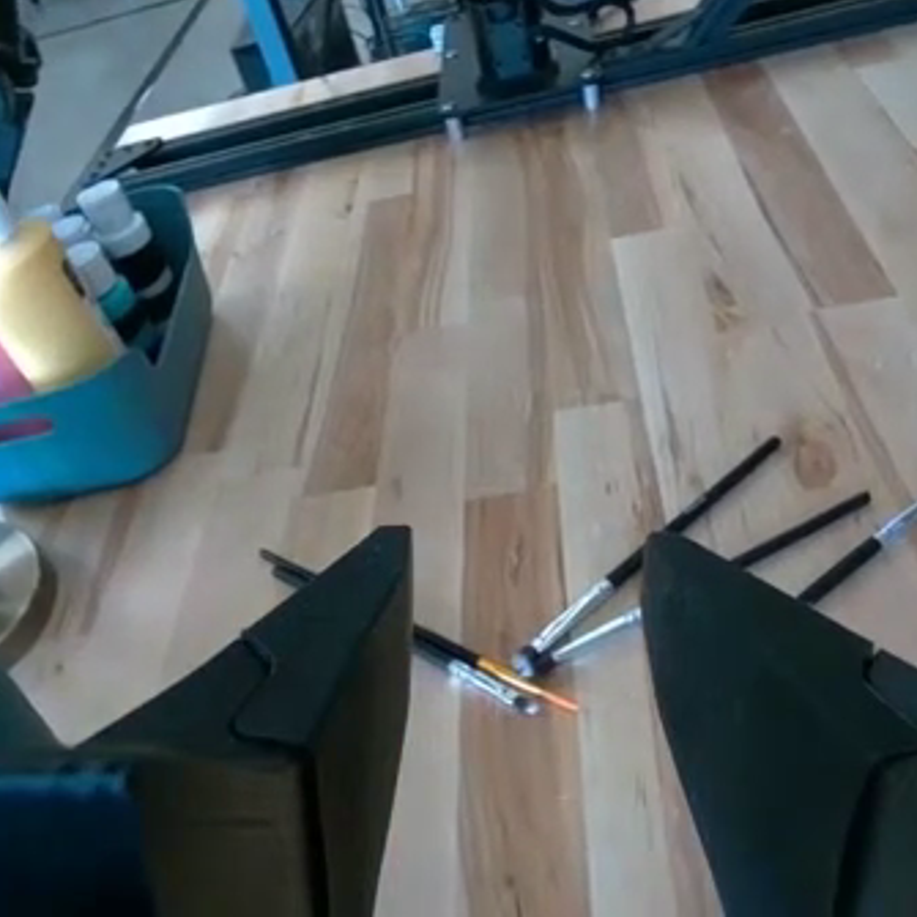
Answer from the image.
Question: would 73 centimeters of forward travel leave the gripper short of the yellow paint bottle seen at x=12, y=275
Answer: nope

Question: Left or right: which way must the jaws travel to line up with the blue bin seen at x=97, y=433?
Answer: left

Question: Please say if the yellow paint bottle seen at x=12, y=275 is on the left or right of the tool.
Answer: left

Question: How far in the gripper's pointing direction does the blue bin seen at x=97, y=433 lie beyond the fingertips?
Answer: 0.323 meters

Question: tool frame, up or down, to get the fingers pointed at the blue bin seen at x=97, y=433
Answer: down

